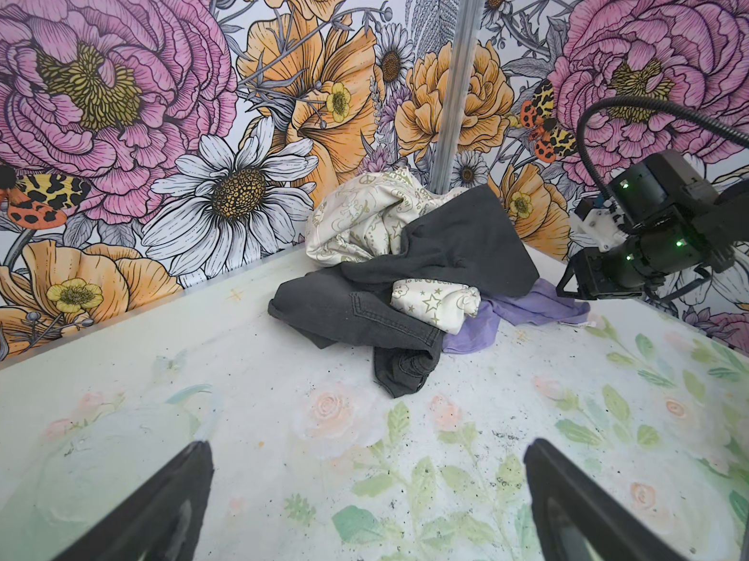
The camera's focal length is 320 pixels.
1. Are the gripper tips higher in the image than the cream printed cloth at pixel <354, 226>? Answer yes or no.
No.
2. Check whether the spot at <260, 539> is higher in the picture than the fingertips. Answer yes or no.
No.
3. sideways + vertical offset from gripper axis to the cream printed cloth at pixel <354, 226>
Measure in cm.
You'd move 1.9 cm left and 7.8 cm down.
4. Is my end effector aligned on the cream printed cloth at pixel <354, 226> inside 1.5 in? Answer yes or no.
no
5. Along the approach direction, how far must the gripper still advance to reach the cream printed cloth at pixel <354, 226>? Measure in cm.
Close to 44.0 cm.
